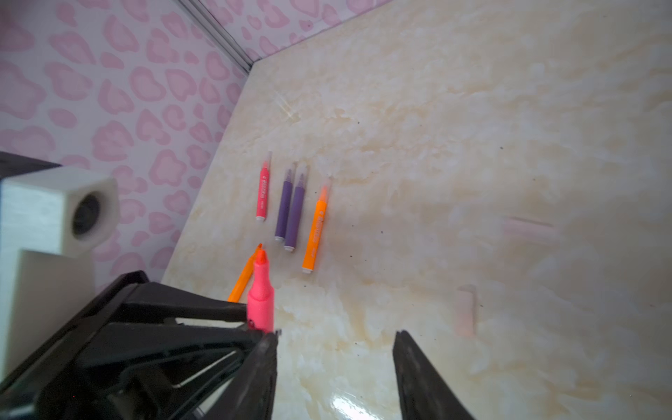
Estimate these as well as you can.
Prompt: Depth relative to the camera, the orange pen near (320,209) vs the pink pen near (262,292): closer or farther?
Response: farther

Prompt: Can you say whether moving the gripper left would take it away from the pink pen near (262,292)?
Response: no

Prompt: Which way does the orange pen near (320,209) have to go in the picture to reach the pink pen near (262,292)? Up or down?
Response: down

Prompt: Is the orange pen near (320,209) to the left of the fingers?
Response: yes

